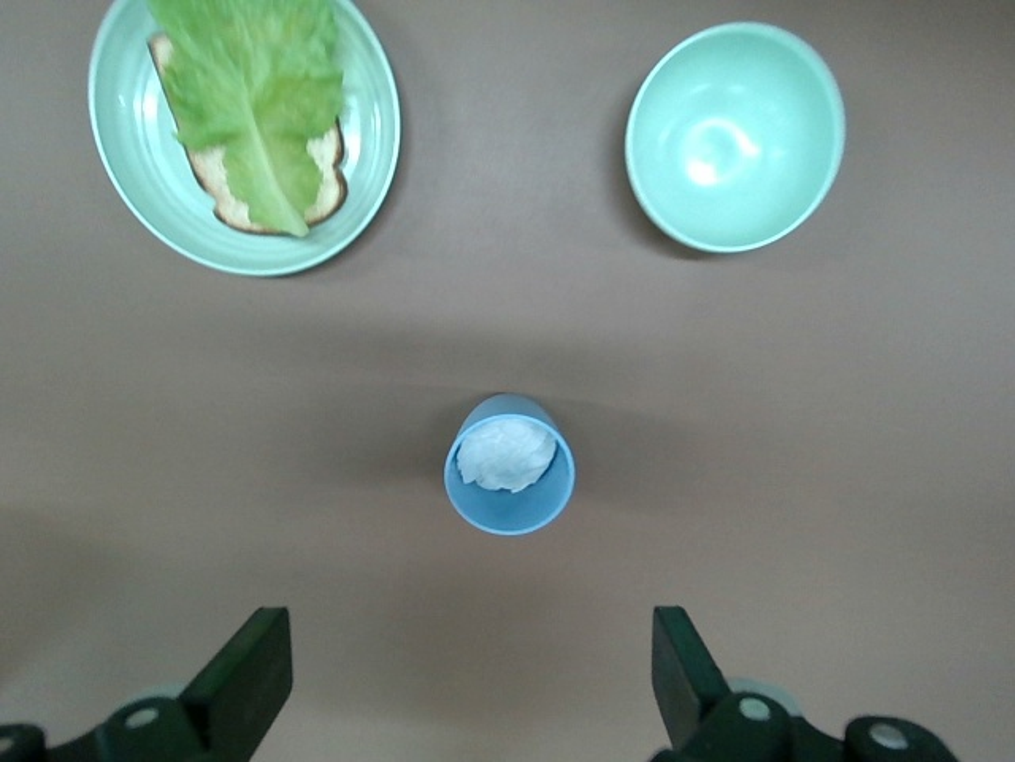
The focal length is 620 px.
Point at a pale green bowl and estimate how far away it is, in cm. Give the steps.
Location: (735, 142)
Edge pixels: (659, 61), (811, 213)
Apparent span = √((811 - 659)² + (213 - 61)²) = 215 px
Real span ≈ 13.5 cm
Distance = focal length × real span / apparent span = 620 × 13.5 / 215 = 38.9 cm
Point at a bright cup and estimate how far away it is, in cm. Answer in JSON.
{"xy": [498, 511], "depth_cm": 41.3}
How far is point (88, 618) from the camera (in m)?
0.506
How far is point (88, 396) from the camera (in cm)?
46.3
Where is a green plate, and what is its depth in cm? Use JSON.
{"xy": [143, 154], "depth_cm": 41.1}
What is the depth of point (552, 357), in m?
0.464
